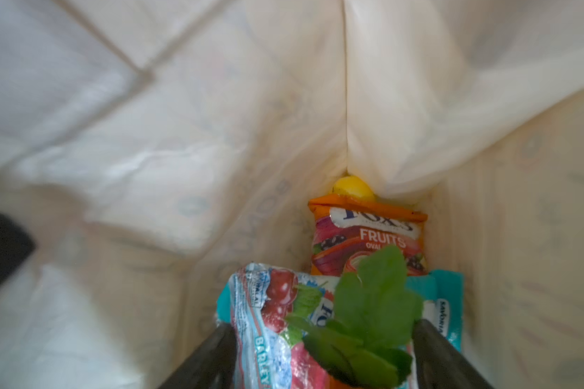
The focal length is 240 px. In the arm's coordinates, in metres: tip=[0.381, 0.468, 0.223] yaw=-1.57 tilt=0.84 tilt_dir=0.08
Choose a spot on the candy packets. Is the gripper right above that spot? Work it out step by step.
Candy packets: pixel (275, 340)
Going straight down, the gripper lands at: (328, 322)
Offset right in the image ≈ -0.031 m
Offset up in the image ≈ -0.009 m
Image right, in the arm's axes = (cos(yaw), sin(yaw)) = (cos(-1.57), sin(-1.57)) = (0.001, -1.000)
Image up, in the arm's axes = (-sin(yaw), cos(yaw)) = (1.000, 0.001)
Move = offset right × image right + offset up × image up = -0.031 × (0.001, -1.000) + (-0.009) × (1.000, 0.001) = (-0.009, 0.031) m
New position = tip + move = (0.381, 0.468) + (-0.009, 0.031) = (0.372, 0.499) m
Length of the move = √((-0.009)² + 0.031²) = 0.032 m
Lined up (within 0.02 m)? 0.032 ≥ 0.02, so no
